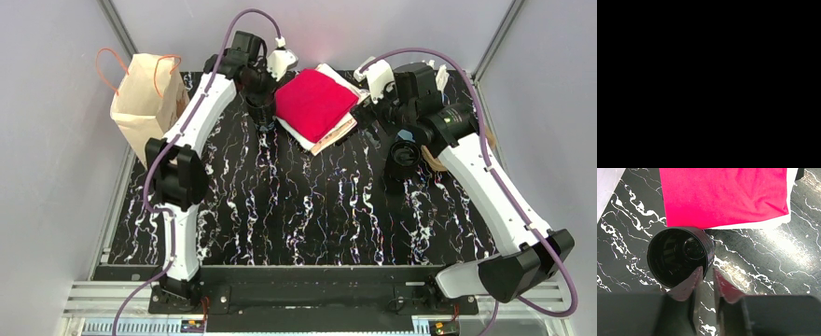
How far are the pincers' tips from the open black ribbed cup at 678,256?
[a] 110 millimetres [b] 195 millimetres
a
